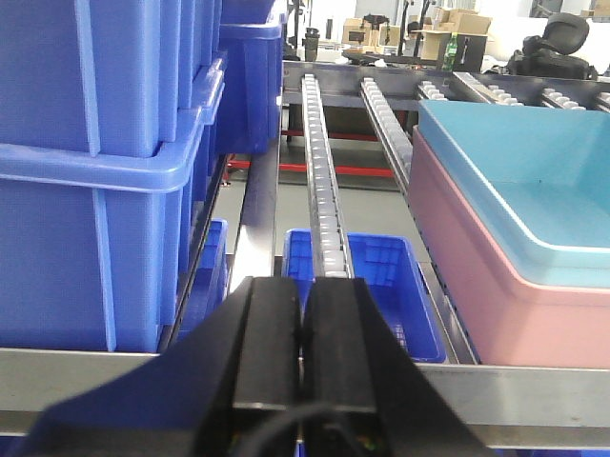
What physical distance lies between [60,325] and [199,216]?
229 mm

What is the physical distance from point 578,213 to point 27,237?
569 mm

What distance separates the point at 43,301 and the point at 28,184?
8.9 cm

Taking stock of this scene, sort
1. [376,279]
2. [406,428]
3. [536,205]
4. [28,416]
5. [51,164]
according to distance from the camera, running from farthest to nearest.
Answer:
[376,279]
[536,205]
[28,416]
[51,164]
[406,428]

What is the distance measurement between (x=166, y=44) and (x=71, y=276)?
0.518 ft

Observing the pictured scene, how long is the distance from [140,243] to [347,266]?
10.23 inches

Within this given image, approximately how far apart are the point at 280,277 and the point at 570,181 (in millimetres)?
630

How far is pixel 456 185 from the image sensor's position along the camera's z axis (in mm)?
445

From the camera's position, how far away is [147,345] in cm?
34.1

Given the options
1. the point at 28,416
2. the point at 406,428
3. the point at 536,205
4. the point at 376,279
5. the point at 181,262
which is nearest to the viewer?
the point at 406,428

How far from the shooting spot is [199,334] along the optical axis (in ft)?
0.283

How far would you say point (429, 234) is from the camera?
53.8 cm

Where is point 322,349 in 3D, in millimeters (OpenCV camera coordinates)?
(5, 26, 85)

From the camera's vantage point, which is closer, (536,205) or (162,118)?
(162,118)

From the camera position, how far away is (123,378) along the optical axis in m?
0.069

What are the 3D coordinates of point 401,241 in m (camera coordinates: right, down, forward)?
(0.292, 0.091, 1.269)

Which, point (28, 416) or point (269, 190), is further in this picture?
point (269, 190)

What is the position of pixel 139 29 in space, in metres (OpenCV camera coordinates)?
(-0.078, -0.090, 0.240)

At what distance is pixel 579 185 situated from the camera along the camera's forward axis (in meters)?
0.620

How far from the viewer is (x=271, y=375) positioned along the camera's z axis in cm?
8.2

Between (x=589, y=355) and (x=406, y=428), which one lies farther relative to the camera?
(x=589, y=355)

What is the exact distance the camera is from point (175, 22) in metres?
0.285

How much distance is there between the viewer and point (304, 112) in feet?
3.217
